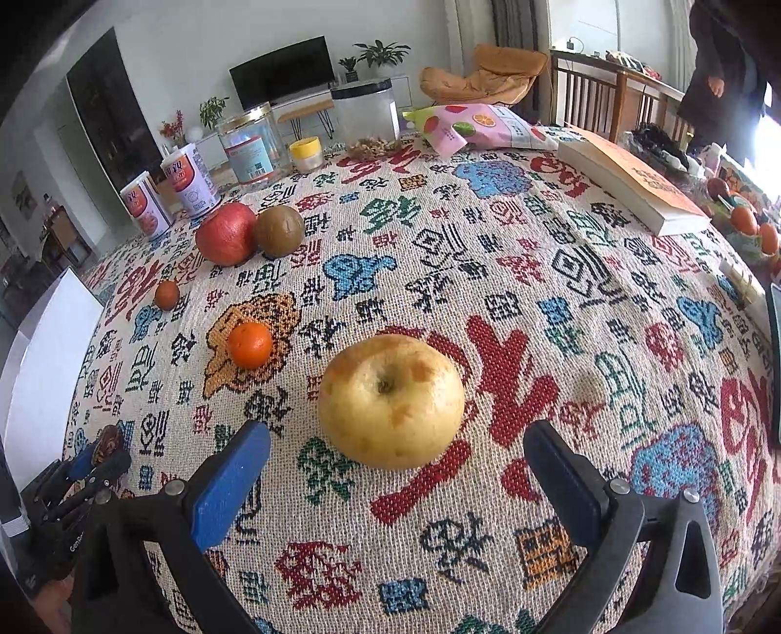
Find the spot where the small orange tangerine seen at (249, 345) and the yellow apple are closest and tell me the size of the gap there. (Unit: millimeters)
about 77 millimeters

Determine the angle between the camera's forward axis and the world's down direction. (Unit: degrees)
about 39°

